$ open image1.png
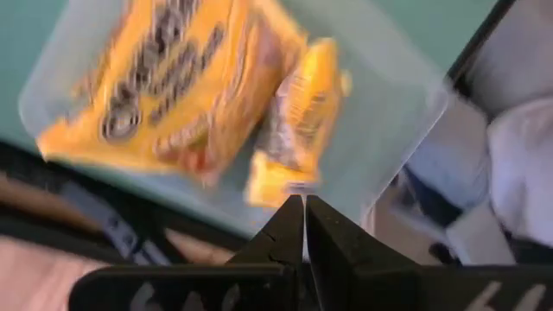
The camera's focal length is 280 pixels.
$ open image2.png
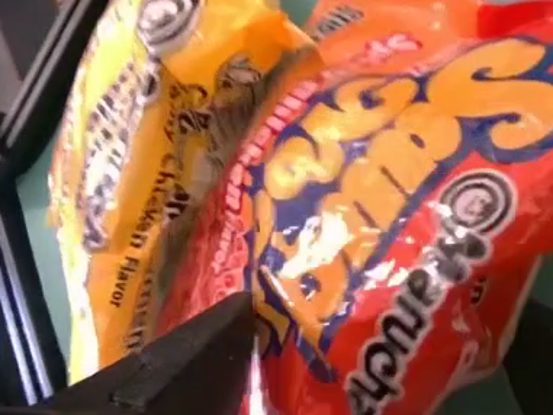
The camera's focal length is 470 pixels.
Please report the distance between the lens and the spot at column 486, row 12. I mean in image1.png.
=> 0.287 meters
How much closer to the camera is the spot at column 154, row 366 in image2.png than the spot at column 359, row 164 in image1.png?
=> 0.246 meters
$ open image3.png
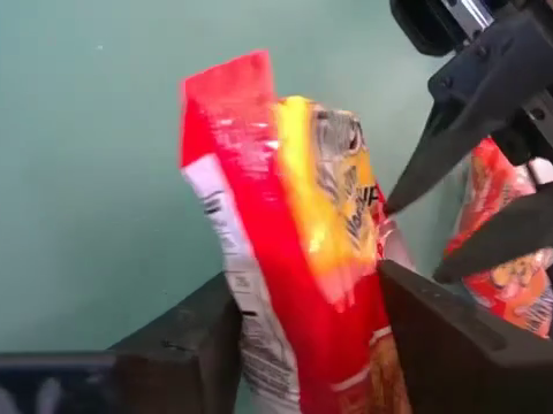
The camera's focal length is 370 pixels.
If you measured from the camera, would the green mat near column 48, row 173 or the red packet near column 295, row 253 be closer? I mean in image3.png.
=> the red packet
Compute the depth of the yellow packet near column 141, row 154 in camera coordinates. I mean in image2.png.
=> 0.129 meters
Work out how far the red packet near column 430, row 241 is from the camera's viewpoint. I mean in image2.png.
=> 0.072 meters
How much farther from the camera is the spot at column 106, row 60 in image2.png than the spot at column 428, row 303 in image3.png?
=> 0.070 meters
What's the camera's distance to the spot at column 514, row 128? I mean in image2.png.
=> 0.069 meters
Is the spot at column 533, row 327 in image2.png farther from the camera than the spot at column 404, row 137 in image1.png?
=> no
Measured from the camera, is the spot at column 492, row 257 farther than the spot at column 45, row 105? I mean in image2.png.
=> no
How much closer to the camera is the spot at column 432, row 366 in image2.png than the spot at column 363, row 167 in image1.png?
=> 0.247 meters
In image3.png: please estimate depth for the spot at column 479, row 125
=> 0.136 meters
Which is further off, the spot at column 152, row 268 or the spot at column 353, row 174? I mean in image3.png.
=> the spot at column 152, row 268
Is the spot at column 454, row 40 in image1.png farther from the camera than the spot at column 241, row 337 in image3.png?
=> yes
